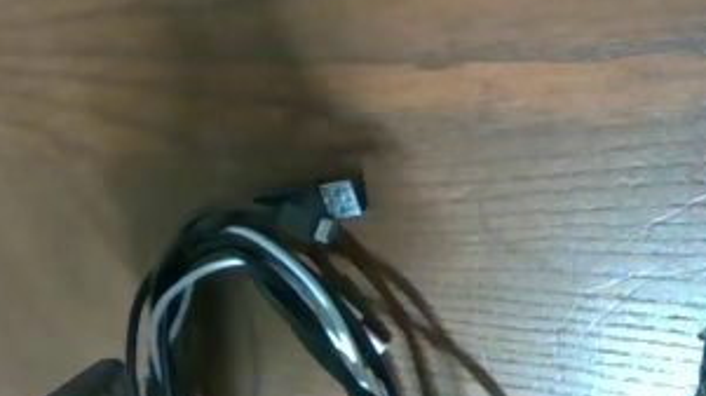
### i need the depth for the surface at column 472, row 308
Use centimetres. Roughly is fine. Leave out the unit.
23

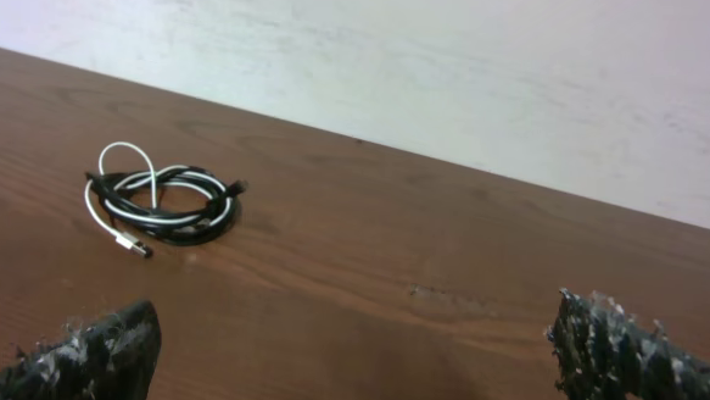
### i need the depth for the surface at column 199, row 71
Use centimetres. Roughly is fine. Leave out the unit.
62

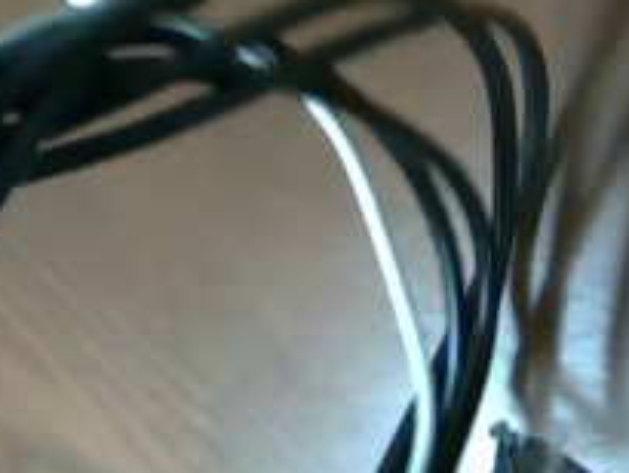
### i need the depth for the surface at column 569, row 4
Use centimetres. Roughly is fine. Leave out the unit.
22

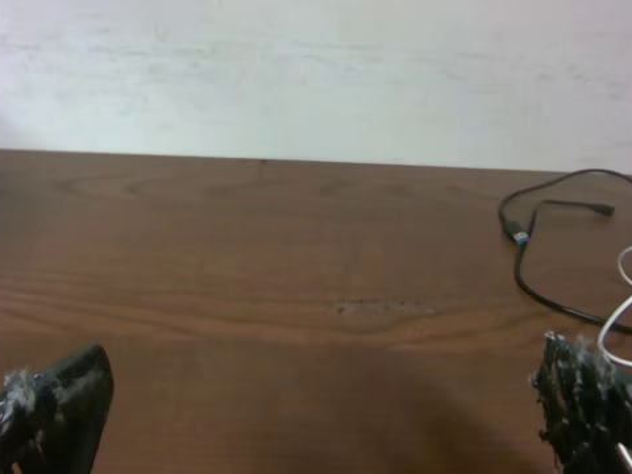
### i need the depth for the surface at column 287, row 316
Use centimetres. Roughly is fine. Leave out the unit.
35

